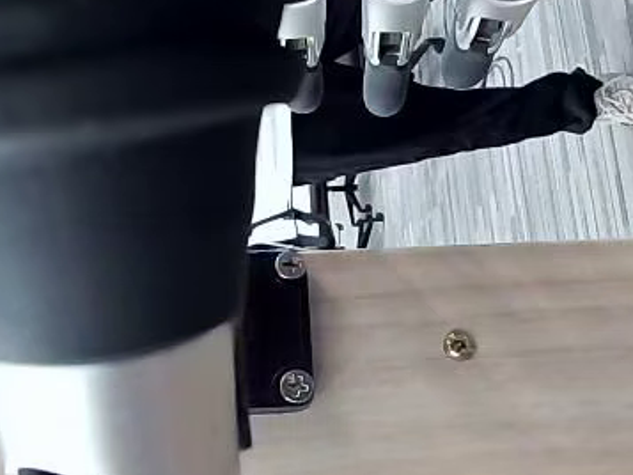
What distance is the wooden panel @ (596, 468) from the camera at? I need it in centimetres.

Roughly 15.0 cm

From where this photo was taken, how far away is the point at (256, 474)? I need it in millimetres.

Roughly 152 mm

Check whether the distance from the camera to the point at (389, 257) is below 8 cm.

No

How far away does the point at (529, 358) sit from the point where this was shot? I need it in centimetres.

Roughly 15.5 cm

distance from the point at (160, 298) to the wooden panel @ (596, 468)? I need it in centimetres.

Roughly 14.6 cm

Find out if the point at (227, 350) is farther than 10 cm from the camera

No

